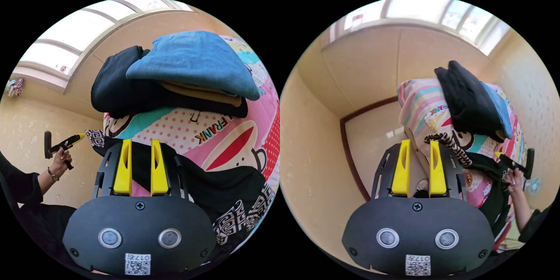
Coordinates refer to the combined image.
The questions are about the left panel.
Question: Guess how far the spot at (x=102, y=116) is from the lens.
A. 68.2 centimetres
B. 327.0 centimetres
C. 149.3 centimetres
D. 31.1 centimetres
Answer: C

